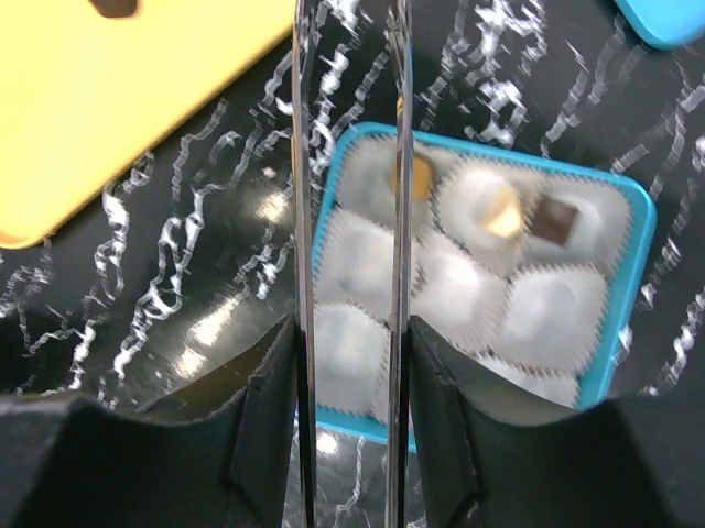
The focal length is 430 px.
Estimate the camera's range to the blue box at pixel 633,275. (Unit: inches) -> 9.8 inches.
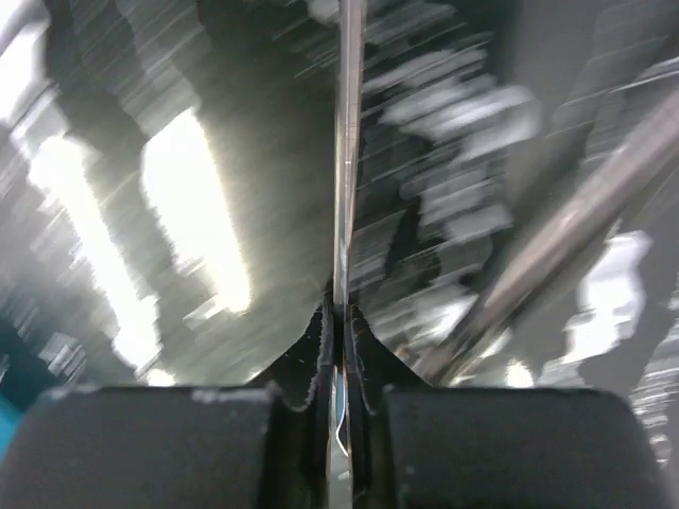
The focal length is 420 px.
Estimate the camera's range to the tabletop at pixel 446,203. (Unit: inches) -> 5.2 inches.
